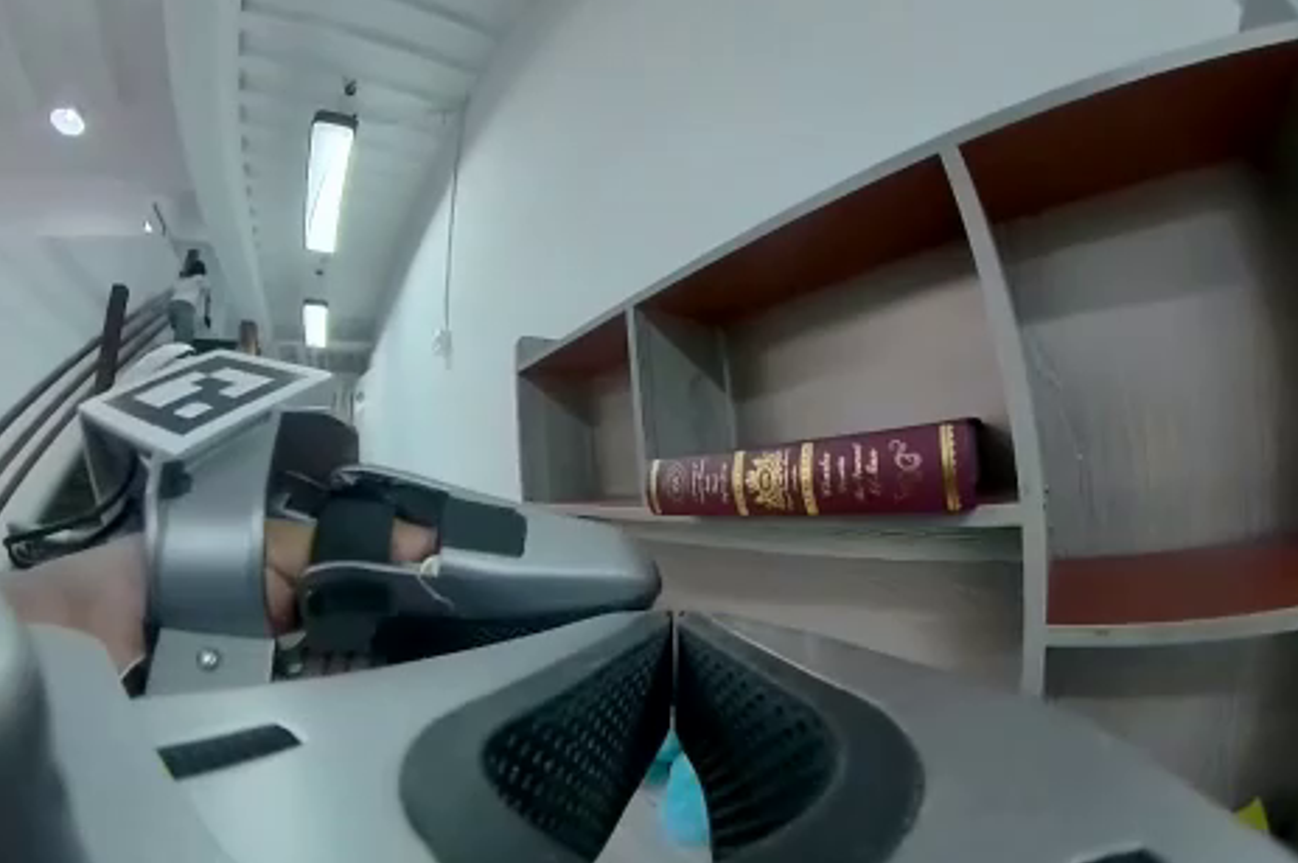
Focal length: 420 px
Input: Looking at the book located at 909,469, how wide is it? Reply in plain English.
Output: Width-wise, the book located at 909,469 comes in at 4.1 centimeters.
